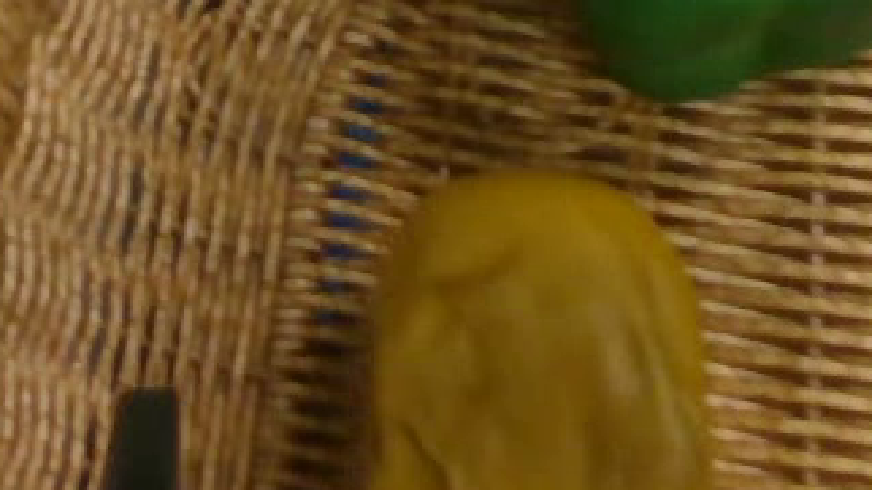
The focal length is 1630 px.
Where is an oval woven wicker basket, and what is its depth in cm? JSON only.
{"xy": [128, 41], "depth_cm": 27.5}
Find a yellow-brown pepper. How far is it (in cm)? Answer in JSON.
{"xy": [551, 434], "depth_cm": 21.9}
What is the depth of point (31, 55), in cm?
25.5
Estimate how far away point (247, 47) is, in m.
0.290
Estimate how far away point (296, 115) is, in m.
0.291
